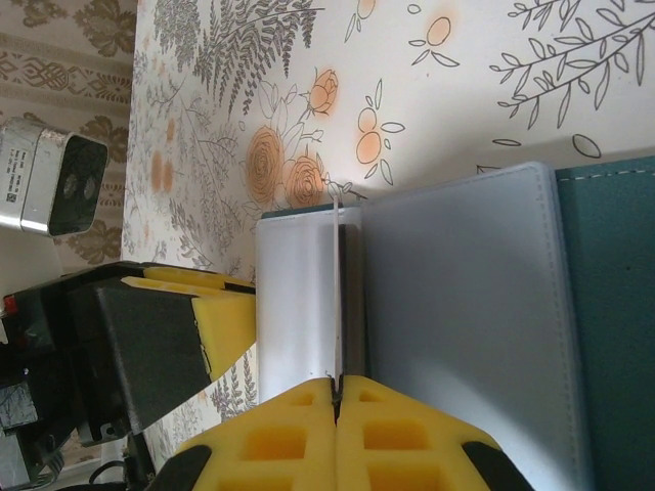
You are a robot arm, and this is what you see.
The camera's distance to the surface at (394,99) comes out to 133 mm.
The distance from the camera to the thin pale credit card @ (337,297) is 129 mm.
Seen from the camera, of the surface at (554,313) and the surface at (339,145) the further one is the surface at (339,145).
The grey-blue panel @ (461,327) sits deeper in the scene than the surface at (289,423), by 36 mm.
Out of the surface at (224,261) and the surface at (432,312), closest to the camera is the surface at (432,312).
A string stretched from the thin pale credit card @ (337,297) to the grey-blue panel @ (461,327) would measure 40 mm.
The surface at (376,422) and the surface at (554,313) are 48 mm apart.
